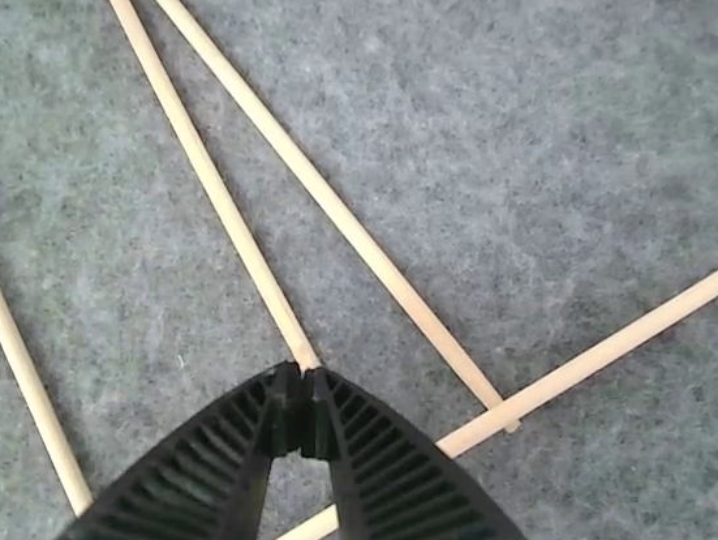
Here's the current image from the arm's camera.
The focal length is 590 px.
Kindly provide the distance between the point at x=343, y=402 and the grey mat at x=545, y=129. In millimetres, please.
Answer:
100
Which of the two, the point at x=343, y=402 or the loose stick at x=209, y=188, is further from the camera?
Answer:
loose stick at x=209, y=188
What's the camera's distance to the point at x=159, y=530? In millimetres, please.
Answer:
79
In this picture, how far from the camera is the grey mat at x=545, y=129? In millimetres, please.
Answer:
169
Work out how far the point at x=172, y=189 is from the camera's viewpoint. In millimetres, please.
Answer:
175
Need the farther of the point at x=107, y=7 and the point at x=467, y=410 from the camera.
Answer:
point at x=107, y=7
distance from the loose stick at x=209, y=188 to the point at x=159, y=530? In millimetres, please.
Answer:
111
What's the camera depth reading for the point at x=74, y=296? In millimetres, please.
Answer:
173
